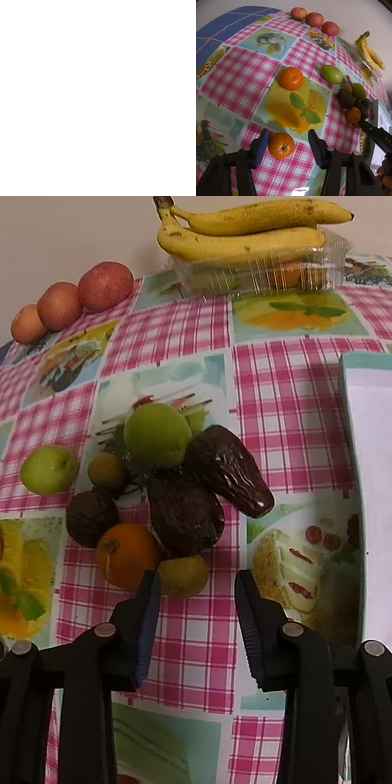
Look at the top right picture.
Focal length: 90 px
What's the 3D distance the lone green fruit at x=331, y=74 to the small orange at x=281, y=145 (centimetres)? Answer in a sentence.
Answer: The segment joining the lone green fruit at x=331, y=74 and the small orange at x=281, y=145 has a length of 15.7 cm.
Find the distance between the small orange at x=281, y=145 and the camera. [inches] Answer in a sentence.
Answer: Along the camera's viewing axis, the small orange at x=281, y=145 is 3.9 in out.
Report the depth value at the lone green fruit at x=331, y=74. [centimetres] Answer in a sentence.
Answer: Measured from the camera, the lone green fruit at x=331, y=74 is 17.3 cm away.
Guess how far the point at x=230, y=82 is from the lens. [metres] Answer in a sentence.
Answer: In camera coordinates, the point at x=230, y=82 has a depth of 0.131 m.
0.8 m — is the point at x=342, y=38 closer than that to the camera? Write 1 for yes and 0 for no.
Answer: 1
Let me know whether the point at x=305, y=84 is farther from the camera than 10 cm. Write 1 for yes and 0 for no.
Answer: 1
